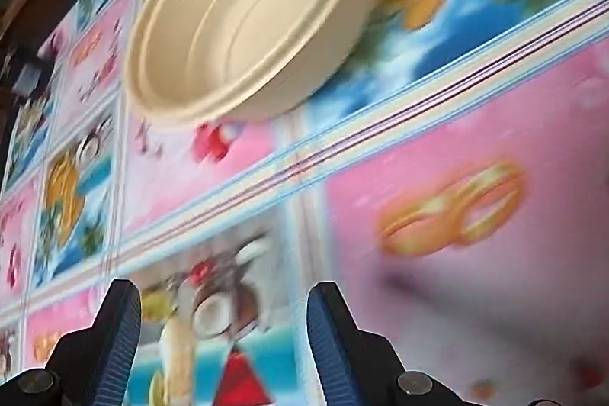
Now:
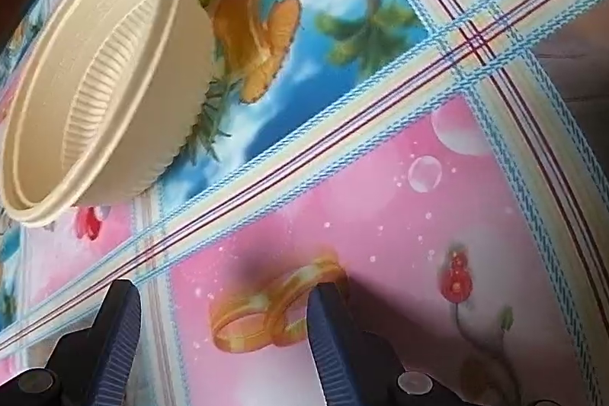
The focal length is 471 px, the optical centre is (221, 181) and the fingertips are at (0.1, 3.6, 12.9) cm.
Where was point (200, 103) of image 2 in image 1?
[362, 28]
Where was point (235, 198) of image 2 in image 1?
[404, 112]
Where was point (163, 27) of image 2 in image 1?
out of view
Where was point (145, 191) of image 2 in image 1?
[292, 110]
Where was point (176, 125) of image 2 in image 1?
[342, 45]
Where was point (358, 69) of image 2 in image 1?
[523, 7]
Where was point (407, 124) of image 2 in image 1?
[573, 53]
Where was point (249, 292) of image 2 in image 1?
[423, 198]
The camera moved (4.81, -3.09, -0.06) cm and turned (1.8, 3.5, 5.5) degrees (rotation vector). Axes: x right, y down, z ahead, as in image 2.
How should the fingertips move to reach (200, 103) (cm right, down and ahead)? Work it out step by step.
Same point in image 1: (362, 28)
Lens distortion: too large to triangulate
Estimated depth: about 17.8 cm
Right of the camera = (x - centre x) * depth / focal length = (200 - 221) * 17.8 / 471 = -0.8 cm
Down from the camera = (y - centre y) * depth / focal length = (103 - 181) * 17.8 / 471 = -2.9 cm
Offset = (right, down, depth) - fingertips = (-0.8, -2.9, 17.8) - (0.1, 3.6, 12.9) = (-0.9, -6.5, 4.9) cm
Between the fingers? no
